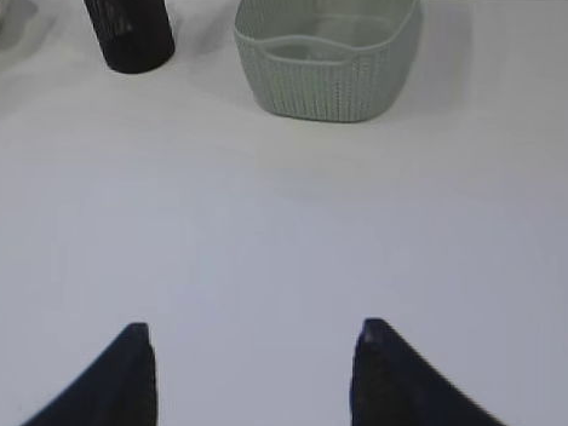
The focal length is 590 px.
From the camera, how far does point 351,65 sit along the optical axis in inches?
19.45

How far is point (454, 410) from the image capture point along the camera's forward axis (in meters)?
0.085

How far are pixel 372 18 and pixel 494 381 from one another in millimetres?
430

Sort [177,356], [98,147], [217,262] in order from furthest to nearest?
[98,147]
[217,262]
[177,356]

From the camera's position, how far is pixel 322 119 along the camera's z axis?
0.558m

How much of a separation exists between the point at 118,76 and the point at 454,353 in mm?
446

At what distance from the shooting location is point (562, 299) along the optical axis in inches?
16.56

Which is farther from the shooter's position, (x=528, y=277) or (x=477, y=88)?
(x=477, y=88)

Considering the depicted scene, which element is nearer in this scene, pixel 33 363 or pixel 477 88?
pixel 33 363

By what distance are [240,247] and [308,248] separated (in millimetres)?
54

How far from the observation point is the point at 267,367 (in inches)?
15.76

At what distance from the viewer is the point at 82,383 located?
0.300 ft

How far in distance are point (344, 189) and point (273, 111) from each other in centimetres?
11.8

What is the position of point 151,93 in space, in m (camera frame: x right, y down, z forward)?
(-0.137, -0.124, 0.612)

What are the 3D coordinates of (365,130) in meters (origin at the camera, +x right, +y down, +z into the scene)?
(0.074, -0.076, 0.549)

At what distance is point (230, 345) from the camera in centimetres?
41.3

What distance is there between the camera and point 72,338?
426 millimetres

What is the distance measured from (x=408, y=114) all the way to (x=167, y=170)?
229mm

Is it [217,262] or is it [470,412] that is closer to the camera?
[470,412]

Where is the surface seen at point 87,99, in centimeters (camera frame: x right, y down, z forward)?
(-20.4, -11.8, 61.2)

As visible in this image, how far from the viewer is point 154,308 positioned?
437 millimetres

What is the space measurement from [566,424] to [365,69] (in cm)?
29.7

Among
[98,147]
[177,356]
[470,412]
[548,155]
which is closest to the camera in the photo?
[470,412]
